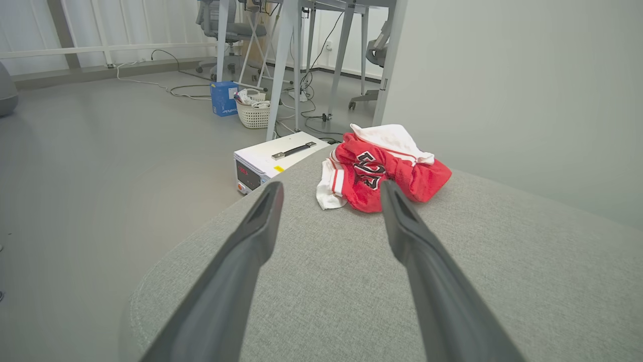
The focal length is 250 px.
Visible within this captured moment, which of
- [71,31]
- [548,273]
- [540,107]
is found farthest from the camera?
[71,31]

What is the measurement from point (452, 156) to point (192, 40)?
294.6 cm

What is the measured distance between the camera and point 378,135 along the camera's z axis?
412mm

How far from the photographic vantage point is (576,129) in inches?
20.03

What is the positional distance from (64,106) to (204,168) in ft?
4.80

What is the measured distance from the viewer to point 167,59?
2481 millimetres

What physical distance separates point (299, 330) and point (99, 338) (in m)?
0.66

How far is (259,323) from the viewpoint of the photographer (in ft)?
0.71

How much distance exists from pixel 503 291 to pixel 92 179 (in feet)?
4.62

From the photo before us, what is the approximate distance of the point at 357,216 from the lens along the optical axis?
327 mm

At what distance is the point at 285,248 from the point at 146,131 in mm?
1540

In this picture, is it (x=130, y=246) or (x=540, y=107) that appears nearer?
(x=540, y=107)

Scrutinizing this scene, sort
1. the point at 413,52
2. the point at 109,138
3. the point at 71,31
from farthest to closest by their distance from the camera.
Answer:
1. the point at 71,31
2. the point at 109,138
3. the point at 413,52

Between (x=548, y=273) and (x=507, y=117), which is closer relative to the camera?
(x=548, y=273)

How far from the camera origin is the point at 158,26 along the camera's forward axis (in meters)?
2.29

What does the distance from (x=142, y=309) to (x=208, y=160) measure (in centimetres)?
106.3

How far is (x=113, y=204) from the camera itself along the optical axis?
90.9 cm

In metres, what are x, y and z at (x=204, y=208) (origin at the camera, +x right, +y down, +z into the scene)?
(-0.439, 0.134, 0.916)

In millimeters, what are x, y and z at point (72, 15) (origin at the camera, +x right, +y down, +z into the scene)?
(-1930, -1227, 1762)

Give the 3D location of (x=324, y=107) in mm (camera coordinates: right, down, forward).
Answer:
(26, -514, 1922)

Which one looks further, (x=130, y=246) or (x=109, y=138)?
(x=109, y=138)

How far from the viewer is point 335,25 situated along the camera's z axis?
2642 mm

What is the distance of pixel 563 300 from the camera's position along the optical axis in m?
0.23
